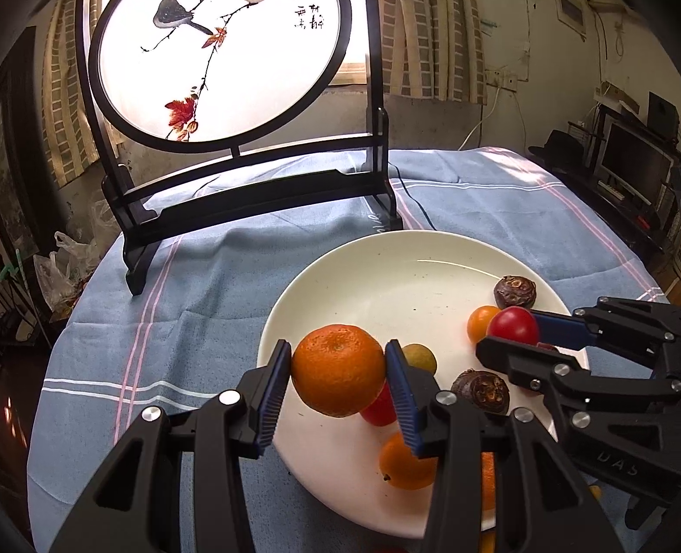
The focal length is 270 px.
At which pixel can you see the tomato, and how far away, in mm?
[512, 324], 135 mm

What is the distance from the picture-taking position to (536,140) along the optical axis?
0.93 metres

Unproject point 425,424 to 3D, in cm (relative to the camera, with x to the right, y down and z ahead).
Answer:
(2.6, 4.5, 7.0)

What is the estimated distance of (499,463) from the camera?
58 mm

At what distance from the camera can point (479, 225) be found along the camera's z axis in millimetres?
326

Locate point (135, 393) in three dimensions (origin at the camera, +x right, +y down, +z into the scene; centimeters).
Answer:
(-18.3, 10.4, 17.1)

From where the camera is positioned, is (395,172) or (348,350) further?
(395,172)

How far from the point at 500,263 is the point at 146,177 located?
1.23 meters

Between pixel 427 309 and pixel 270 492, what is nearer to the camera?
pixel 270 492

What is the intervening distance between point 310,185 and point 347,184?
46 mm

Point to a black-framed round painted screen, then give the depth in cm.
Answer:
[219,68], 19.9 cm

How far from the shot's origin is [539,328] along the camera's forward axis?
0.386ft

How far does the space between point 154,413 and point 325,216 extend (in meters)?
0.33

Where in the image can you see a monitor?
[634, 160]

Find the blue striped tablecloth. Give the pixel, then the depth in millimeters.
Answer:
(166, 308), 244 millimeters

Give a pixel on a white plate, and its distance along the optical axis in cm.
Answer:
[385, 273], 25.0 cm

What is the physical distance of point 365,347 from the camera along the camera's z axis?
113mm

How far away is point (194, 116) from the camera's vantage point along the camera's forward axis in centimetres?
22.4

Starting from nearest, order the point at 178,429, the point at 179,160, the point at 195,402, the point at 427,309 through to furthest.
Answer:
the point at 178,429 → the point at 195,402 → the point at 427,309 → the point at 179,160

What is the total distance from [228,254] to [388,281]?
18.5 cm

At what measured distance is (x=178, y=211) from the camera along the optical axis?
29.9 centimetres

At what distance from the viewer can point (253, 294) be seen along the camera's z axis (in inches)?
10.24

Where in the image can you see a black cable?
(417,202)
